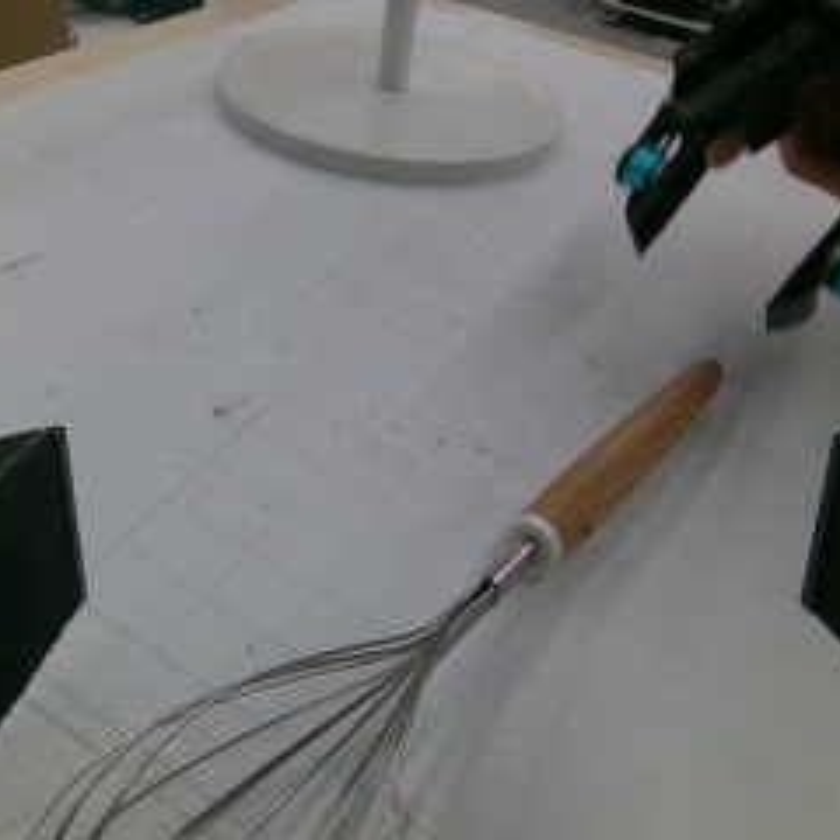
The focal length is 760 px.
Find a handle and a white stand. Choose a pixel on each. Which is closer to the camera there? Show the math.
Handle: pixel (617, 463), depth ≈ 23.3 cm
White stand: pixel (446, 124), depth ≈ 42.9 cm
Depths: 23.3 < 42.9
Closer: handle
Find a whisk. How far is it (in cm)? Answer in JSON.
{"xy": [281, 768], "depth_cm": 17.4}
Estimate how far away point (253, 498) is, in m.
0.231
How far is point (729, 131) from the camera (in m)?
0.268
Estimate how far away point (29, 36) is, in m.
1.596
